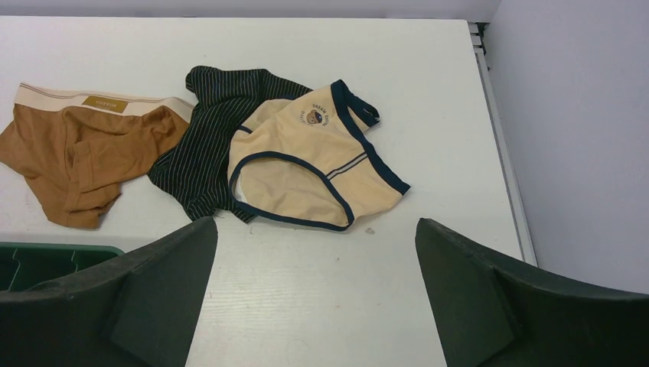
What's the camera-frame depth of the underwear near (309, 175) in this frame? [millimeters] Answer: 430 millimeters from the camera.
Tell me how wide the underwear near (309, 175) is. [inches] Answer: That'd be about 7.3 inches.
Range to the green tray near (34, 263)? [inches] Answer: About 13.5 inches.
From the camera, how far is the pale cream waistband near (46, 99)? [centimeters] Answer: Around 49.3 centimeters.
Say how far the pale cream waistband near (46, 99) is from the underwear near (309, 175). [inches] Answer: ~16.5 inches
